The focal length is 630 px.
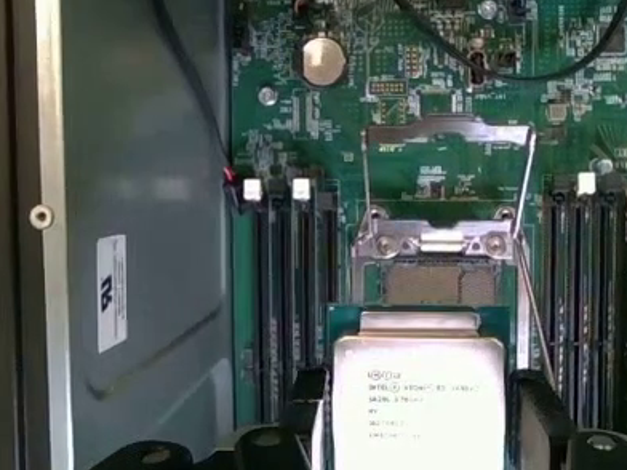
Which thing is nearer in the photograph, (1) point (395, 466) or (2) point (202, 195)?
(1) point (395, 466)

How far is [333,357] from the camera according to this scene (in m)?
0.146

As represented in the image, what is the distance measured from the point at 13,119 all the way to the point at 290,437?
8.3cm

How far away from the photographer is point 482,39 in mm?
254

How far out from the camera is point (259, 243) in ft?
0.906

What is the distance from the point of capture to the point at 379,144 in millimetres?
268

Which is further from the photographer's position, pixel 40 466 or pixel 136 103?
pixel 136 103

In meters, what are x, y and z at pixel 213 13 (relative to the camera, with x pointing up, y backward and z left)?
(0.091, -0.257, 0.041)

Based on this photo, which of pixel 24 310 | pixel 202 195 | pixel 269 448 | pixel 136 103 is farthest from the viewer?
pixel 202 195

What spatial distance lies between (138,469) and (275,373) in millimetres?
187

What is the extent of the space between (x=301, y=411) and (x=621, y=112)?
200mm

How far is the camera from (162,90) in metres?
0.208

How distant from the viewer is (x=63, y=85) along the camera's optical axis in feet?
0.425

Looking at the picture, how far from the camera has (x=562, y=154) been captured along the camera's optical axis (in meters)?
0.256

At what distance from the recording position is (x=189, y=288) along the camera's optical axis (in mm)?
237

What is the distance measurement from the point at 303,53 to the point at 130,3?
9.5 cm

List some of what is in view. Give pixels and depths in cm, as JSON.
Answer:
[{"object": "cpu", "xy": [418, 402], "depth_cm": 14.2}, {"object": "green motherboard", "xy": [610, 128], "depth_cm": 25.2}, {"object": "socket", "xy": [431, 282], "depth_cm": 26.6}]

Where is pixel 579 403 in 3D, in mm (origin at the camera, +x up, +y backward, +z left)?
(-72, -263, -114)
